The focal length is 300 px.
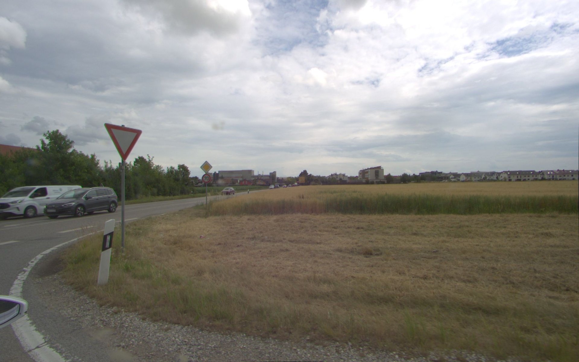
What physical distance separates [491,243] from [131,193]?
4562 centimetres

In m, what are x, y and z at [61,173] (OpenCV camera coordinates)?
(-25.22, -1.42, 32.70)

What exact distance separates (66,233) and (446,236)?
12.4 meters

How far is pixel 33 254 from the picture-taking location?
6678 millimetres

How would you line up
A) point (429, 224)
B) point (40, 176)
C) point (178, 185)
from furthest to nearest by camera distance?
point (178, 185), point (40, 176), point (429, 224)

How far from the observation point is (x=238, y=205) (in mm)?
16344

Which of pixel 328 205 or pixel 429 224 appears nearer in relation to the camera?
pixel 429 224

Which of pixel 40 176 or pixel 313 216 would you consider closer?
pixel 313 216

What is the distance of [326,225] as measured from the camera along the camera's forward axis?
37.3 ft

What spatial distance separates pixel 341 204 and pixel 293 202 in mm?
2610

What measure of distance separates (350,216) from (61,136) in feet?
116

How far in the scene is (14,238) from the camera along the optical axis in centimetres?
880

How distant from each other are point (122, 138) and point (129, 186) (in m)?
42.1

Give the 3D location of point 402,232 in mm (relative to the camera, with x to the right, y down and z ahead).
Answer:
(3838, 1488, 10087)

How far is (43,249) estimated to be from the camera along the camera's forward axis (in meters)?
7.19

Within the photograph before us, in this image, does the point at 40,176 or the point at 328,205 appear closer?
the point at 328,205

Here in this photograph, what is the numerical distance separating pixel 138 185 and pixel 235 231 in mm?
42684

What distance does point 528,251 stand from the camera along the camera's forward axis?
719 centimetres

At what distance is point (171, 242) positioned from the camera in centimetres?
813

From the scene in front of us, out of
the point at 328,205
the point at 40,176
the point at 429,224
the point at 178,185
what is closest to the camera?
the point at 429,224

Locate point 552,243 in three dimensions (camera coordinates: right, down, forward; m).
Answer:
(7.14, 1.50, 8.06)

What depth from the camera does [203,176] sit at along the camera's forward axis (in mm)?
19637

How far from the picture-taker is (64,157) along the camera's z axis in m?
33.4
